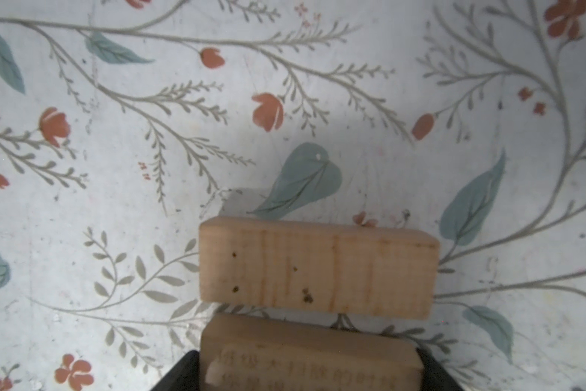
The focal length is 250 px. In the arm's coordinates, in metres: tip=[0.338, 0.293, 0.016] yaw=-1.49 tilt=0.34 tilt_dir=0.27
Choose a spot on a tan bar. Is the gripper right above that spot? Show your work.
Tan bar: pixel (308, 386)
Spot straight below the gripper: (305, 364)
Gap right in the picture ~ 0.001 m
Gap up in the picture ~ 0.004 m
Picture right, in the arm's axes = (cos(yaw), sin(yaw)) = (cos(-1.49), sin(-1.49)) = (0.081, -0.997)
Picture up, in the arm's axes = (-sin(yaw), cos(yaw)) = (0.997, 0.081)
Move = gap right * picture right + gap up * picture up = 0.001 * (0.081, -0.997) + 0.004 * (0.997, 0.081) = (0.004, -0.001) m
New position = tip + move = (0.338, 0.293) + (0.004, -0.001) = (0.342, 0.292) m
Distance to move = sqrt(0.004**2 + (-0.001)**2) = 0.004 m
Lined up (within 0.02 m)? 0.004 < 0.02, so yes
